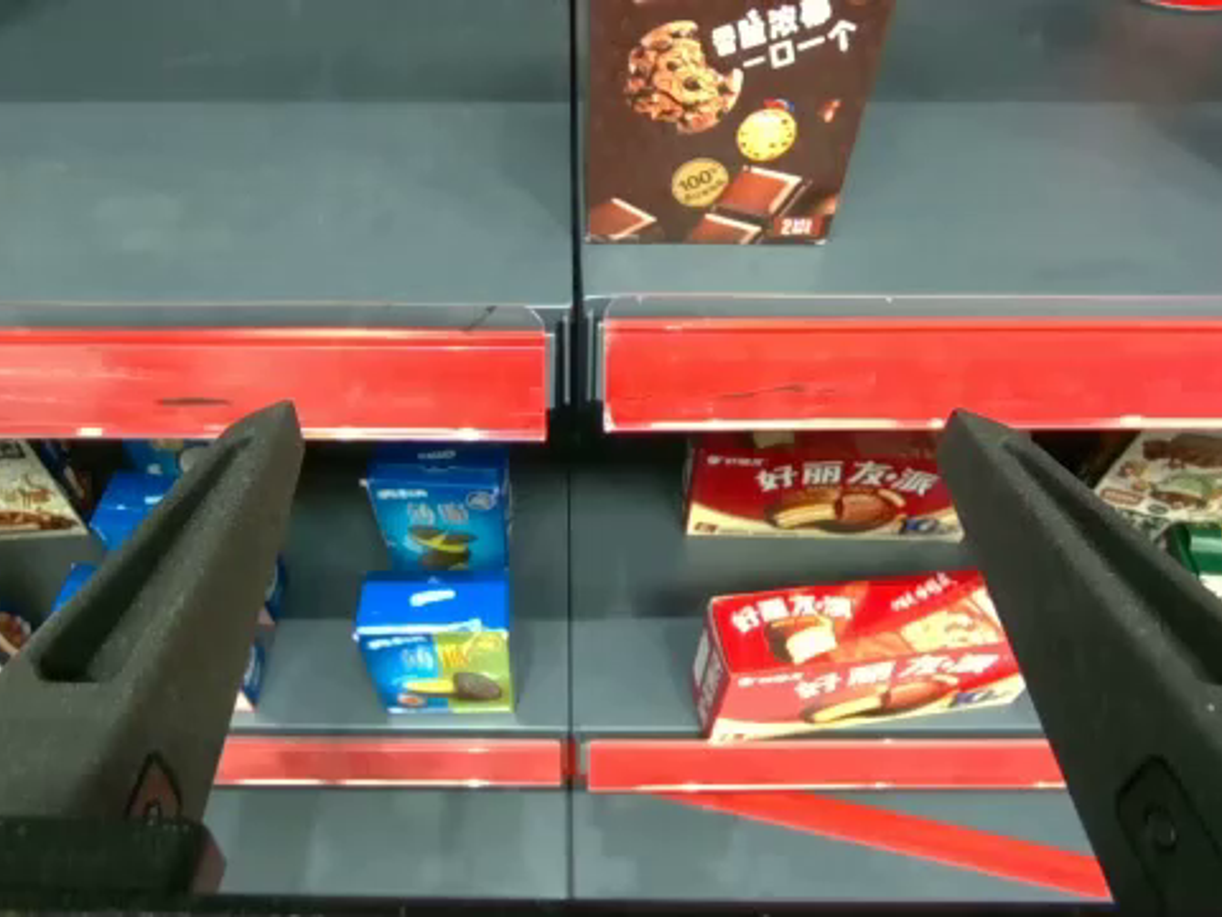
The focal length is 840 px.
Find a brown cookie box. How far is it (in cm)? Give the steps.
Position in the image: (737, 115)
Endpoints: (584, 122), (859, 122)
Size in the image = 859 - 584 = 275 px
Actual size ≈ 8.8 cm
Depth = focal length × actual size / size in the image = 840 × 8.8 / 275 = 26.9 cm
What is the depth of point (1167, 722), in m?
0.08
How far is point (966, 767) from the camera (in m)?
0.55
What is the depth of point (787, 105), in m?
0.26
